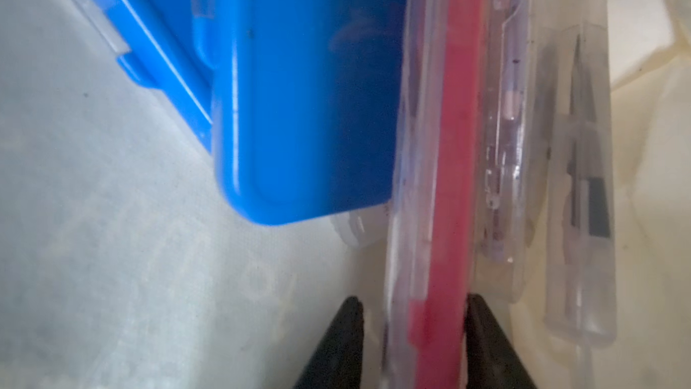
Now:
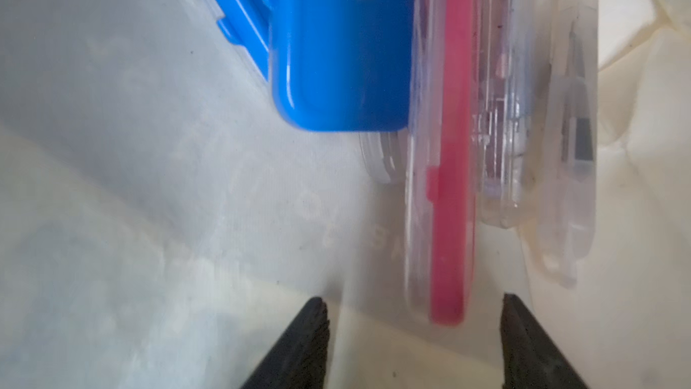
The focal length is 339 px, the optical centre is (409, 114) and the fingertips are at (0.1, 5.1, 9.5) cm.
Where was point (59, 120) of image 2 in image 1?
out of view
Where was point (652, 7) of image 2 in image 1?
[670, 30]
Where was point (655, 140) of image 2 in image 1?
[665, 195]
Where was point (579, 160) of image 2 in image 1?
[594, 236]
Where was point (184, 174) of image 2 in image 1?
[69, 274]
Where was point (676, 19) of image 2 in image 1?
out of view
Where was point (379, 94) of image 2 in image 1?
[354, 169]
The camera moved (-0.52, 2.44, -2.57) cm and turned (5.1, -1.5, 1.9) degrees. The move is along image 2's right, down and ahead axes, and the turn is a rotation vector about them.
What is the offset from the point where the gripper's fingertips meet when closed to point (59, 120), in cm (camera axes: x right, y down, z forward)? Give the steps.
In image 1: out of view, so can't triangulate
Depth ≈ 7.8 cm
Right of the camera = (x − centre x) × depth ÷ focal length = (59 − 409) × 7.8 ÷ 339 = -8.1 cm
Down from the camera = (y − centre y) × depth ÷ focal length = (120 − 114) × 7.8 ÷ 339 = 0.1 cm
Offset = (right, down, depth) − fingertips = (-8.1, 0.1, 7.8) − (0.1, 5.1, 9.5) = (-8.2, -5.0, -1.7) cm
Between the fingers? no
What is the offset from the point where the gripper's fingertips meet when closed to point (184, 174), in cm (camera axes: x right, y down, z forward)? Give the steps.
In image 1: (69, 274)
Lens distortion: small
With the camera's turn undone = (69, 274) rotated by (-5.1, 1.5, -1.9) degrees = (77, 319)
Parallax in y = 319 − 174 = 145 px
Pixels from centre = 319 − 114 = 205 px
Depth = (focal length × move down − pixels from centre × move ahead) ÷ parallax = (339 × 2.44 − 205 × (-2.57)) ÷ 145 = (827.16 − (-526.85)) ÷ 145 = 1354.01 ÷ 145 = 9.3 cm
Right of the camera = (x − centre x) × depth ÷ focal length = (184 − 409) × 9.3 ÷ 339 = -6.2 cm
Down from the camera = (y − centre y) × depth ÷ focal length = (174 − 114) × 9.3 ÷ 339 = 1.6 cm
Offset = (right, down, depth) − fingertips = (-6.2, 1.6, 9.3) − (0.1, 5.1, 9.5) = (-6.3, -3.5, -0.2) cm
Between the fingers? no
